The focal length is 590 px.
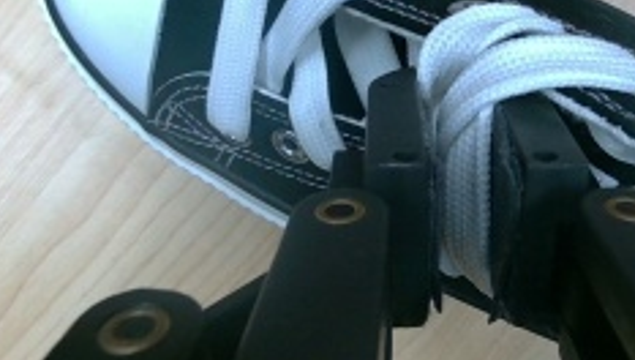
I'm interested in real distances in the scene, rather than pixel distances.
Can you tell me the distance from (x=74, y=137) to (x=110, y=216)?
32 mm

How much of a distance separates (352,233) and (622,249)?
0.107ft

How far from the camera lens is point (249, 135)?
0.156 m

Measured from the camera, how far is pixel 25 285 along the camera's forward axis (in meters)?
0.242

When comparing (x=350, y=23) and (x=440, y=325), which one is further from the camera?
(x=440, y=325)

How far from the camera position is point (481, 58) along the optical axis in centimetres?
10.7

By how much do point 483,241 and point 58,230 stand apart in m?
0.185

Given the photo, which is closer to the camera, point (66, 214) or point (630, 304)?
point (630, 304)

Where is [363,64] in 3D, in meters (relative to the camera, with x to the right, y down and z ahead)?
(0.011, -0.028, 0.142)

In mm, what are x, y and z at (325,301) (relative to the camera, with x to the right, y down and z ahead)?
(1, 13, 64)

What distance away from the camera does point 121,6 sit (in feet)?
0.530

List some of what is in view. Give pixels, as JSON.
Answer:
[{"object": "laces", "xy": [486, 64]}]

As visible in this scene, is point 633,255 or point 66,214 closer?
point 633,255

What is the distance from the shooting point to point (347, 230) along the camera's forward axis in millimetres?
76

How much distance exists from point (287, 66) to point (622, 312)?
0.331 feet

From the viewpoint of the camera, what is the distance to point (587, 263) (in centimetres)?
7.3

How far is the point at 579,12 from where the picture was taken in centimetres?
11.7

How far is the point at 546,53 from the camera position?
10.1cm
